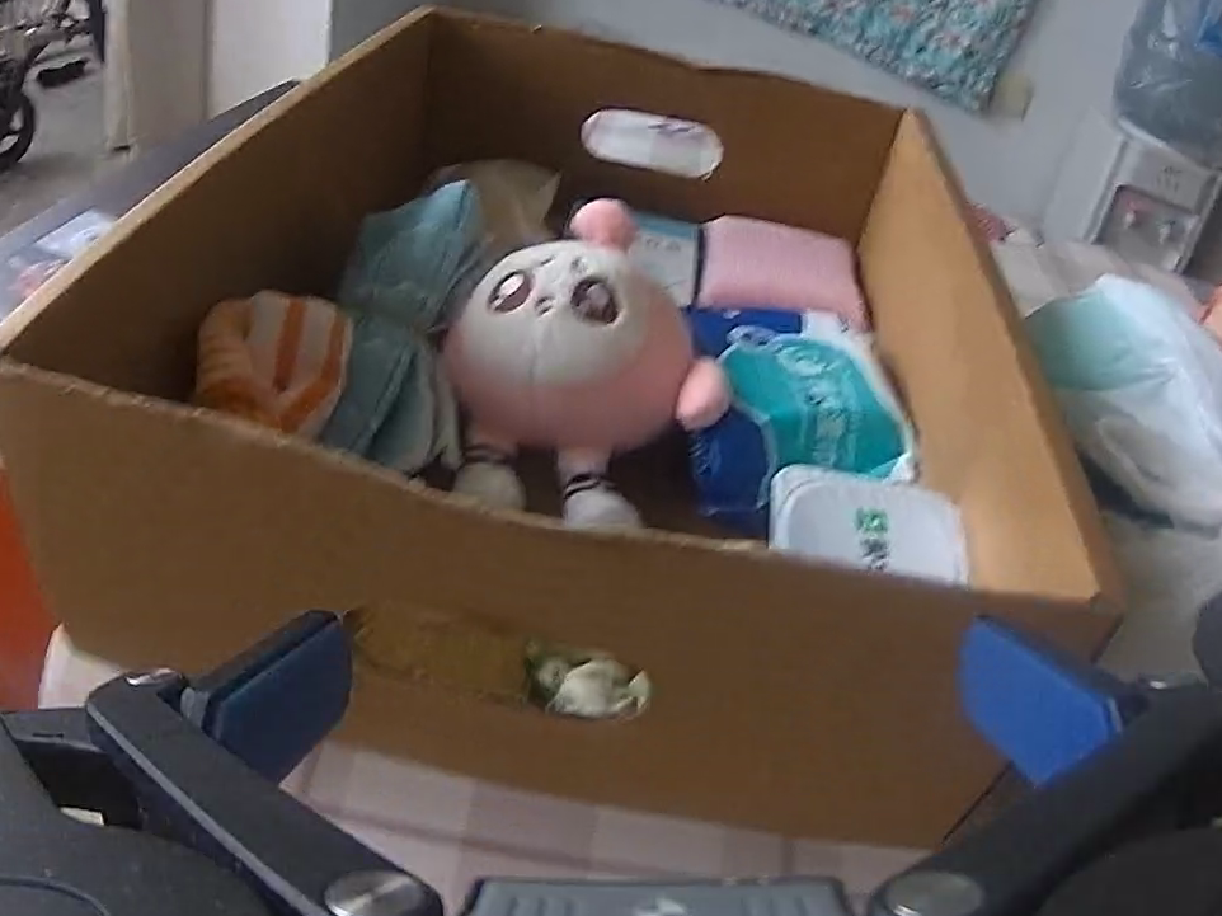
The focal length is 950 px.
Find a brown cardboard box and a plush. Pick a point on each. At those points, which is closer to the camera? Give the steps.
Brown cardboard box: at (178, 527), depth ~ 21.1 cm
Plush: at (567, 355), depth ~ 32.9 cm
Comparison: 21.1 < 32.9
Answer: brown cardboard box
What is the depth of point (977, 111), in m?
1.888
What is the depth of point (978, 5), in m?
1.761
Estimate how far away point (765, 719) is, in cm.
22.3
